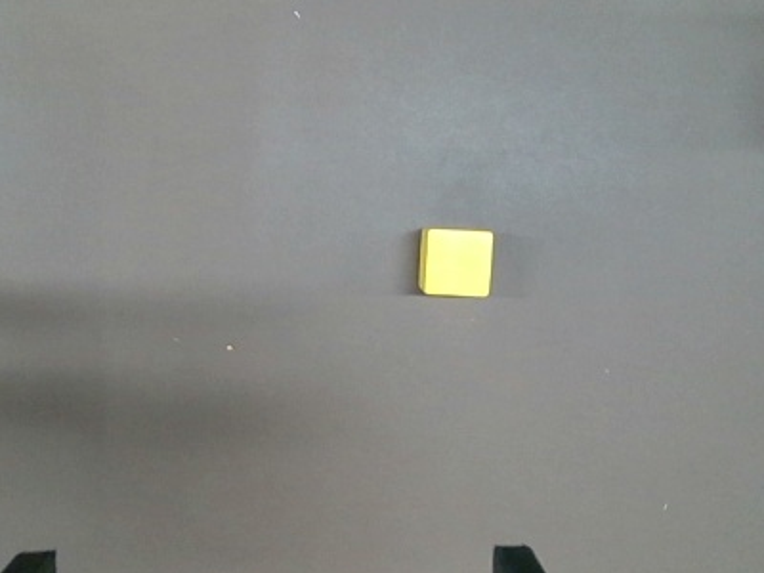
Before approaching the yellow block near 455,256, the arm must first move 11.3 centimetres right and 4.1 centimetres up.
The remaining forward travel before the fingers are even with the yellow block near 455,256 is 40.0 centimetres.
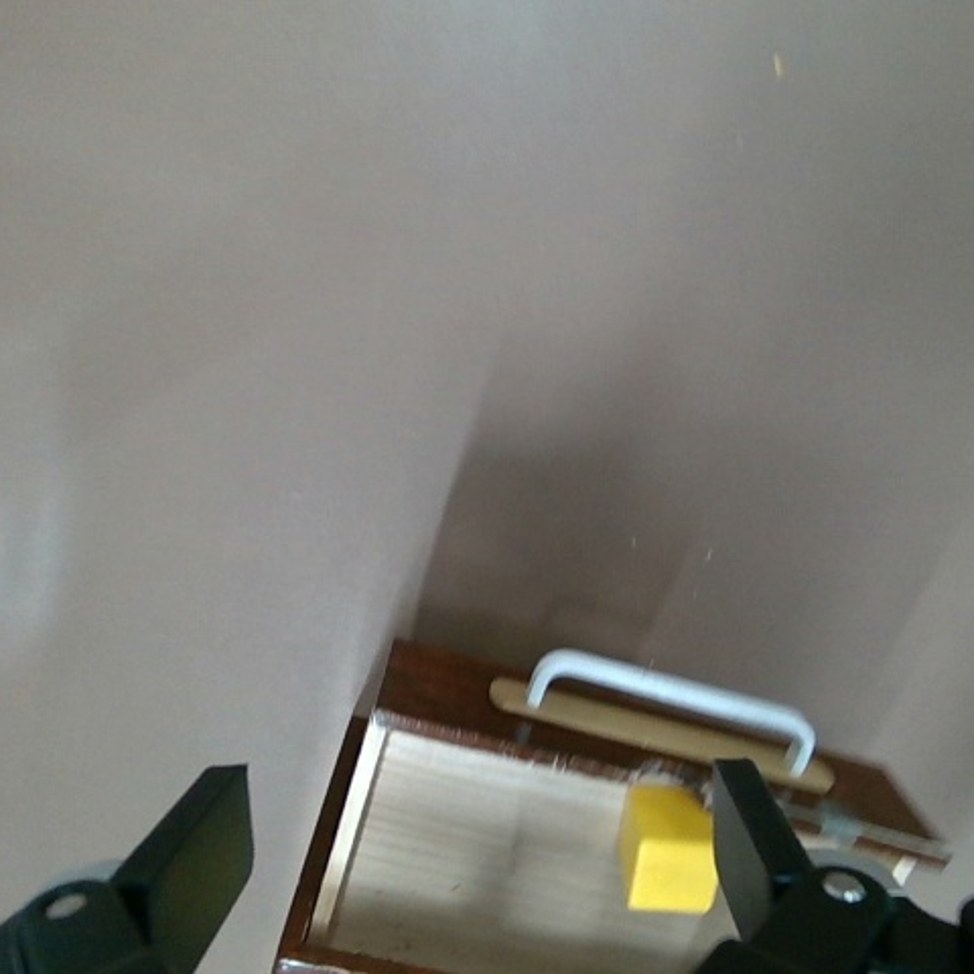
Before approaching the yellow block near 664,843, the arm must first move 8.5 centimetres right and 16.8 centimetres down.
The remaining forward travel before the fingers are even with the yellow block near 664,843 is 25.4 centimetres.
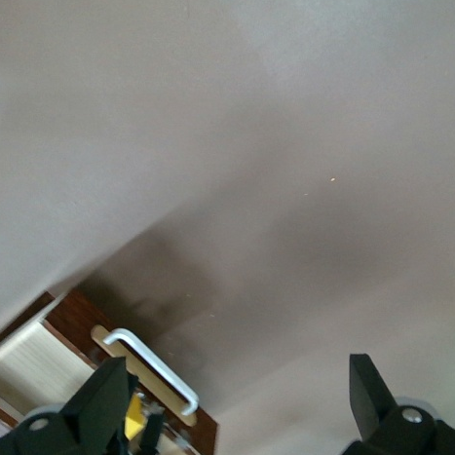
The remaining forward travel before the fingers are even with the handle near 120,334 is 33.0 centimetres.
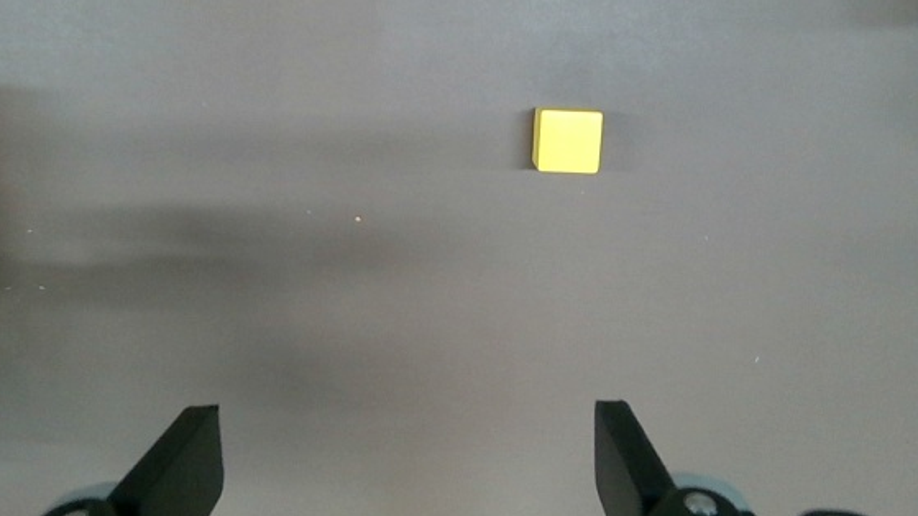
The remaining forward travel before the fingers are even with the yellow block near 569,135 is 35.5 centimetres.
